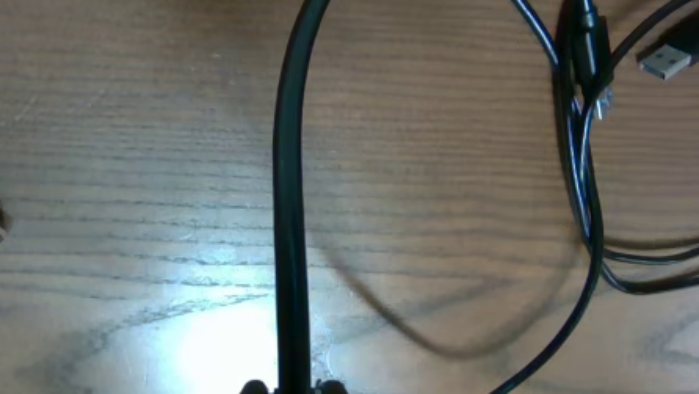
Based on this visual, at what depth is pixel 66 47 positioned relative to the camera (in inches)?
6.71

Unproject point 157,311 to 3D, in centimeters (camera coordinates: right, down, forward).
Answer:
(-8.2, 4.9, 20.7)

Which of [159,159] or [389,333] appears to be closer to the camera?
[159,159]

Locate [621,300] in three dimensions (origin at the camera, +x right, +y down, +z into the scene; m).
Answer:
(0.140, 0.054, 0.275)

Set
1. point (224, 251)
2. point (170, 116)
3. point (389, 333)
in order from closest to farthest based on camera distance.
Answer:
point (170, 116), point (224, 251), point (389, 333)

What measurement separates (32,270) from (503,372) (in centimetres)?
22.9

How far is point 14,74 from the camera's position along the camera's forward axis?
168 millimetres

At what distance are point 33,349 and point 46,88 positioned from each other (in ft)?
0.353

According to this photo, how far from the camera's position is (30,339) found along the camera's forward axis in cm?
19.5

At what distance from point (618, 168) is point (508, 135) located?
0.200 feet

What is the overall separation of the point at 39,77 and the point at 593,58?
0.700 feet

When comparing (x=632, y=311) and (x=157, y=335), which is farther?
(x=632, y=311)

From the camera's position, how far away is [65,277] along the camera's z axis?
0.629 feet

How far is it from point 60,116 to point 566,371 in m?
0.273

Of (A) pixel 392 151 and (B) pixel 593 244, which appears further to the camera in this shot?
(B) pixel 593 244

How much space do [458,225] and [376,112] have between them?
6.5 centimetres

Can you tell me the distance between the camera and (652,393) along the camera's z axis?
0.302 meters

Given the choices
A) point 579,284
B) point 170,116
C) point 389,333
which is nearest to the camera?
point 170,116

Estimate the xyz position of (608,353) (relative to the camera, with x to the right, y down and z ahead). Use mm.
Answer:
(139, 85, 284)

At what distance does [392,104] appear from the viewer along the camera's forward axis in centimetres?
21.0

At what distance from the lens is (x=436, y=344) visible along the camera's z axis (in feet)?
0.824

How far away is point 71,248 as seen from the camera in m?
0.190

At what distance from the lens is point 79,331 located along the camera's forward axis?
0.200 meters
